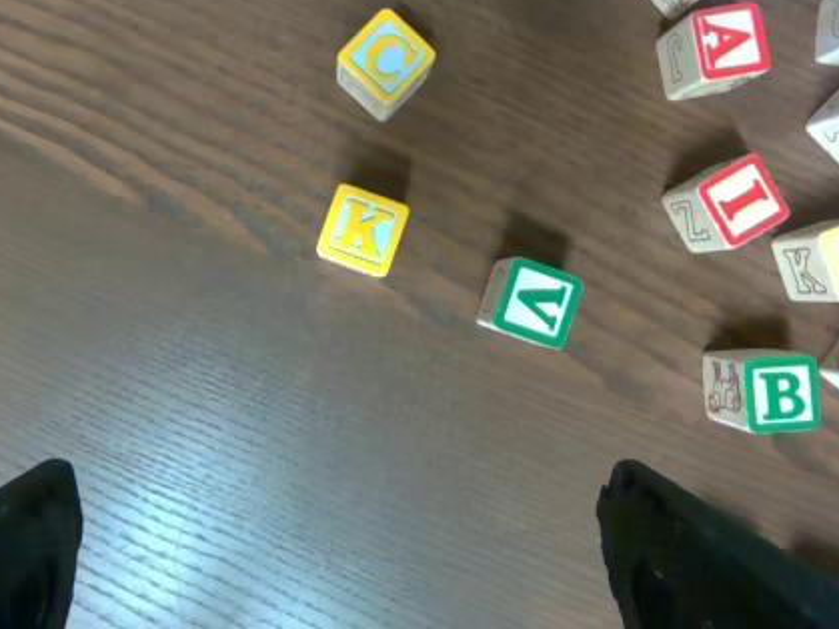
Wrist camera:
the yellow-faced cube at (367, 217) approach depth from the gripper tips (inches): 6.8
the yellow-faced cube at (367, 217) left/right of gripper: right
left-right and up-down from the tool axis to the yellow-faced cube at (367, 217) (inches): 0.5 right, 0.9 down
